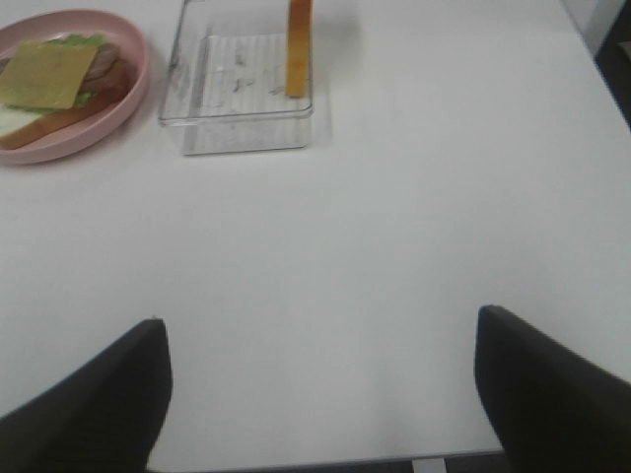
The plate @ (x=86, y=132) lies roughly 15.4 inches from the fingertips.
